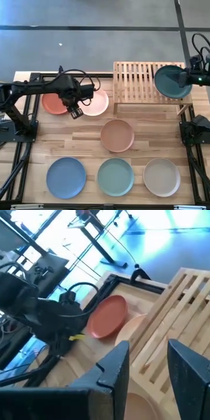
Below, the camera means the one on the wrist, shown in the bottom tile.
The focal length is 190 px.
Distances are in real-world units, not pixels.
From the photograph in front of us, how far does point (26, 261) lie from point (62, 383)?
111.31 inches

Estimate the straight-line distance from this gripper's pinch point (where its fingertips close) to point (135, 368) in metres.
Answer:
0.25

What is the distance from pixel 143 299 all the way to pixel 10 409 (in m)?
0.68

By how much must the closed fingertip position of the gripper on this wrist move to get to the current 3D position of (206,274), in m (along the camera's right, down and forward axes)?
(0.173, -0.097, 0.241)

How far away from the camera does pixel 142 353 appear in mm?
349

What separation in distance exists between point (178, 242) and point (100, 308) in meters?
1.81

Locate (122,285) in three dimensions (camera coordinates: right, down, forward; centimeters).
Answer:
(8.0, -13.3, 85.0)

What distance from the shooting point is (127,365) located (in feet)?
0.28

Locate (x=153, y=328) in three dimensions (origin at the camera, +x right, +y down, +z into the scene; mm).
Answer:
(96, 26, 366)

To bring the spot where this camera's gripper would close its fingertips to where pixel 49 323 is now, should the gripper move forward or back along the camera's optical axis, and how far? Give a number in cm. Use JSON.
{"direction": "forward", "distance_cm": 32.3}

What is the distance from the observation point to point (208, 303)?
31.0 centimetres

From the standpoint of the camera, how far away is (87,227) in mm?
2931

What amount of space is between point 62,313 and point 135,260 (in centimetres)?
233.3

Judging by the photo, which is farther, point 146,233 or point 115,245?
point 115,245

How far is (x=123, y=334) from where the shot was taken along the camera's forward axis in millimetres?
647

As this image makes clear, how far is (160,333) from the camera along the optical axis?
1.136ft

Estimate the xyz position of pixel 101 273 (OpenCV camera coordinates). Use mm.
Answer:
(-49, -662, 3036)

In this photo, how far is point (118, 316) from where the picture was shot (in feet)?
2.42

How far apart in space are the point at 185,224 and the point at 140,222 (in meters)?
1.07

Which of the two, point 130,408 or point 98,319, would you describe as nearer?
point 130,408

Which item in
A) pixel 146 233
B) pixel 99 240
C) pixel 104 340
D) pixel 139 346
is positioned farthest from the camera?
pixel 99 240

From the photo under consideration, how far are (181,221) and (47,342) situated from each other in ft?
7.95

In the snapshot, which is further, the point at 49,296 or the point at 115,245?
the point at 115,245

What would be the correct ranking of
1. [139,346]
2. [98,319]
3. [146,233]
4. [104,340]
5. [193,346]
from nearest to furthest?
[193,346], [139,346], [104,340], [98,319], [146,233]

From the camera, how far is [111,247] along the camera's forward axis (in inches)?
132.20

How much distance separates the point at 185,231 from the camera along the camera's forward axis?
2.18 metres

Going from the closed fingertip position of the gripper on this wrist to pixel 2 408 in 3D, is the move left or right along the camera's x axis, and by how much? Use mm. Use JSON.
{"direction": "left", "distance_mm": 44}
